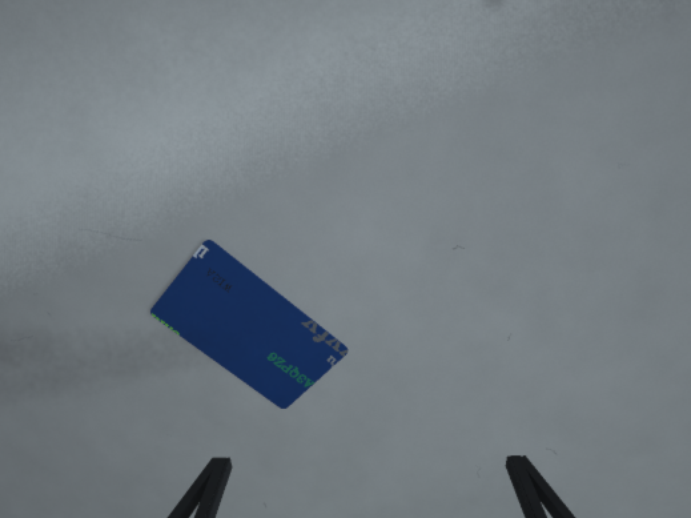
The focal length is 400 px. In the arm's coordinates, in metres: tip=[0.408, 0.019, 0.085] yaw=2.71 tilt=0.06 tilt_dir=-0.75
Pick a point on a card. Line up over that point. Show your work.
Card: at (246, 326)
Going straight down, the gripper lands at: (375, 321)
Error right in the picture ≈ -0.063 m
Error up in the picture ≈ -0.005 m
Picture right, in the arm's axes = (cos(yaw), sin(yaw)) = (cos(2.71), sin(2.71)) = (-0.908, 0.418)
Picture up, in the arm's axes = (-sin(yaw), cos(yaw)) = (-0.418, -0.908)
Move = error right × picture right + error up × picture up = -0.063 × (-0.908, 0.418) + (-0.005) × (-0.418, -0.908) = (0.059, -0.022) m
New position = tip + move = (0.408, 0.019) + (0.059, -0.022) = (0.467, -0.003) m
Length of the move = √(0.059² + (-0.022)²) = 0.063 m
Already lined up (within 0.02 m)? 0.063 ≥ 0.02, so no
